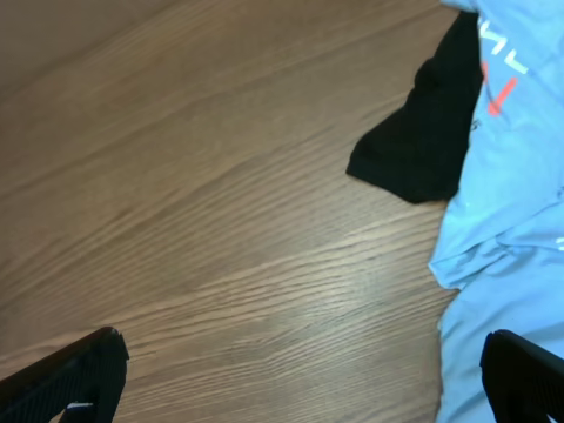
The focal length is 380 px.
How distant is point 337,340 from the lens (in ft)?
1.224

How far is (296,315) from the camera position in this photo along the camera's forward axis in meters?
0.389

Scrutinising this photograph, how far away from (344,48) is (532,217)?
0.867 ft

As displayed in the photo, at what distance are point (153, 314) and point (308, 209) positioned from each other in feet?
0.694

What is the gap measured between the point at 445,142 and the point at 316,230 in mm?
155

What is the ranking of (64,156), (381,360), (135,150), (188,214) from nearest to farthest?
(381,360) → (188,214) → (135,150) → (64,156)

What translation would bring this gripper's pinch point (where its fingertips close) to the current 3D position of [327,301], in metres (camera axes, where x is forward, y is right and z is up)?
(0.288, 0.041, -0.056)

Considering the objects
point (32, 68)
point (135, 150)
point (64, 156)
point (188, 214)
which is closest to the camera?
point (188, 214)

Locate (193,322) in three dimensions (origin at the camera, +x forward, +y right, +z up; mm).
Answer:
(421, -96, -121)

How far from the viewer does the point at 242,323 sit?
15.93 inches

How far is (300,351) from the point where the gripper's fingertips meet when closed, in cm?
30.6

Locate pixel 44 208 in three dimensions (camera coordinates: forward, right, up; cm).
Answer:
(51.2, -31.0, 0.4)

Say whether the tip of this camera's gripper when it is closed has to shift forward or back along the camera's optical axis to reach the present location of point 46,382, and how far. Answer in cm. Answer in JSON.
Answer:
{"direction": "back", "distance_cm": 2.5}

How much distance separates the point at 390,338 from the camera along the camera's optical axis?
35.9 centimetres

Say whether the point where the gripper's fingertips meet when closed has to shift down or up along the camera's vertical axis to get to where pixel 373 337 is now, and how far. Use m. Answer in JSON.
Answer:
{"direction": "down", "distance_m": 0.088}

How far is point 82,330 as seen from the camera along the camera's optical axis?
46.0cm

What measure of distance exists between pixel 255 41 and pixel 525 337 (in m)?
0.426

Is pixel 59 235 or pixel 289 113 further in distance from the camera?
pixel 59 235

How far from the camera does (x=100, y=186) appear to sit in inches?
19.37

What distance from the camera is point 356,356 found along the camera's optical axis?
36.5 cm

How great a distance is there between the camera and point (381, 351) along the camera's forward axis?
35.9 centimetres

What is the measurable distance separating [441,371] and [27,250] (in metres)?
0.511

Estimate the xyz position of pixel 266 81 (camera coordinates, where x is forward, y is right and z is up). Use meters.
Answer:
(0.450, -0.018, 0.153)

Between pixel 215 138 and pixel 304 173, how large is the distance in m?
0.120

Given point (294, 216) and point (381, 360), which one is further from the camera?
point (294, 216)

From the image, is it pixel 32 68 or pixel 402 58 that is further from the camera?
pixel 32 68

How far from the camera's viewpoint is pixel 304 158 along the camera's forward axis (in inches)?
16.45
